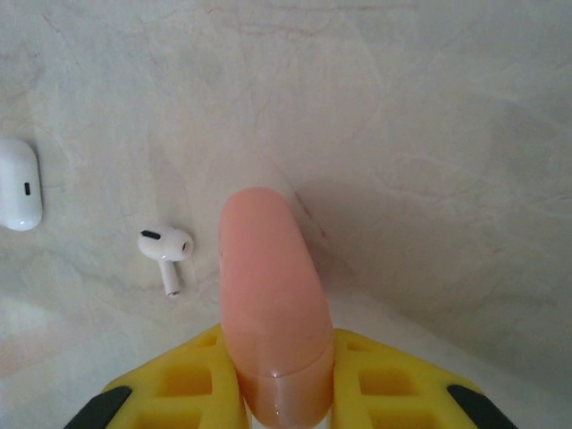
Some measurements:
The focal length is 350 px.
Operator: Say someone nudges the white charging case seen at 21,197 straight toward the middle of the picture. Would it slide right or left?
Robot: right
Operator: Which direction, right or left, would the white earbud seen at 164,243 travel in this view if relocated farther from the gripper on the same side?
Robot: left
